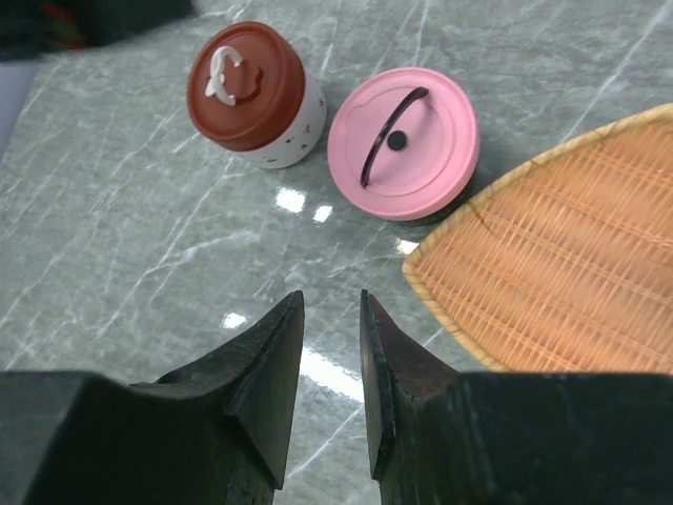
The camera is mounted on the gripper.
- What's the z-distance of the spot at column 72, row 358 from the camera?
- 51.7cm
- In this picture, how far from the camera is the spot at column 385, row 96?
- 33.8cm
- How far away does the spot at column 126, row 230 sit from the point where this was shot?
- 51.4cm
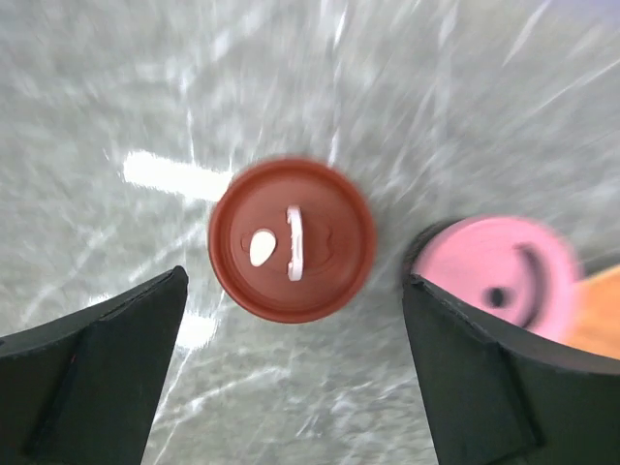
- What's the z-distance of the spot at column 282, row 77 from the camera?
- 33.9cm
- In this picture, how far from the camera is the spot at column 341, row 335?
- 35.8cm
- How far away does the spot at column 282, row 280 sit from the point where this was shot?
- 25.9cm
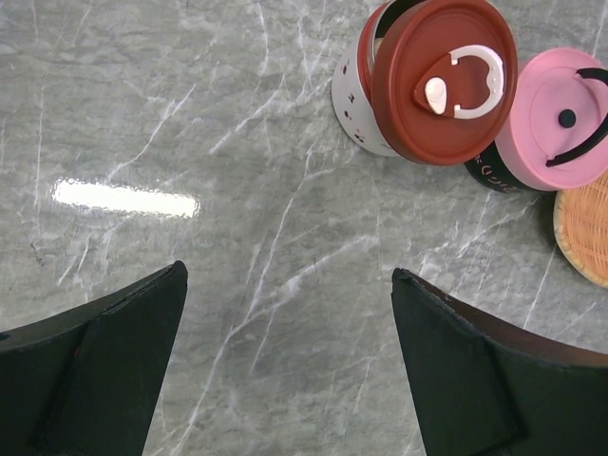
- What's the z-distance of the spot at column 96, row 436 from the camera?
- 8.8cm
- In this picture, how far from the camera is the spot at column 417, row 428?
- 35.4cm
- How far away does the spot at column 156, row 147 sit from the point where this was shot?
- 29.3cm
